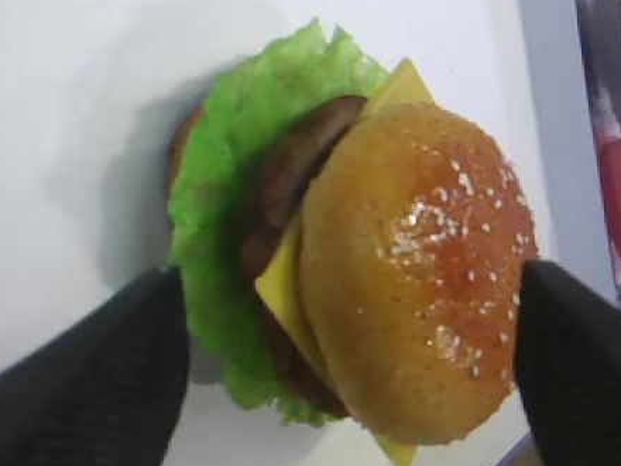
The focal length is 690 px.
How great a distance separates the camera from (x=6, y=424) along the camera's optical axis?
0.235 feet

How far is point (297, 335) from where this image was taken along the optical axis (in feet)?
0.552

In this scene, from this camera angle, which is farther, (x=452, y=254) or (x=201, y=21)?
(x=201, y=21)

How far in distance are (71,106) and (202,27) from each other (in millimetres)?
48

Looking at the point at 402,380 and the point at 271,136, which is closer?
the point at 402,380

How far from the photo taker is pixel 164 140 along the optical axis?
19.5 centimetres

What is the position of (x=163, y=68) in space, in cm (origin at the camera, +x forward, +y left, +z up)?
(19.3, 4.1, 4.6)

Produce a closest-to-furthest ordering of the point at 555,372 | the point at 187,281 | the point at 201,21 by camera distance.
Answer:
the point at 555,372 < the point at 187,281 < the point at 201,21

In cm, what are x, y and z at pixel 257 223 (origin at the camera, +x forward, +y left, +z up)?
(17.0, 1.3, 0.2)

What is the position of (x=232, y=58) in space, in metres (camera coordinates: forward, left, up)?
(0.209, 0.024, 0.053)

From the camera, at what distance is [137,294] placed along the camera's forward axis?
10.5cm

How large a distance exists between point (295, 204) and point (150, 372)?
75 millimetres

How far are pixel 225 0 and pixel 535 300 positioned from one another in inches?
5.53

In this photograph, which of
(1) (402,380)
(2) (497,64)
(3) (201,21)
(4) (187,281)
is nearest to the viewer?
(1) (402,380)

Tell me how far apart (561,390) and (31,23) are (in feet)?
0.470

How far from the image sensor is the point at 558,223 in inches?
13.84

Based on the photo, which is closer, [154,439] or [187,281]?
[154,439]

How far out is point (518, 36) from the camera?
327mm

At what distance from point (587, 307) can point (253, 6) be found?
6.02 inches

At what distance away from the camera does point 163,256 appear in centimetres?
19.6

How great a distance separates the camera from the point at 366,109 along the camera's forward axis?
189 mm

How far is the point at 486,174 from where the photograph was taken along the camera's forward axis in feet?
0.565
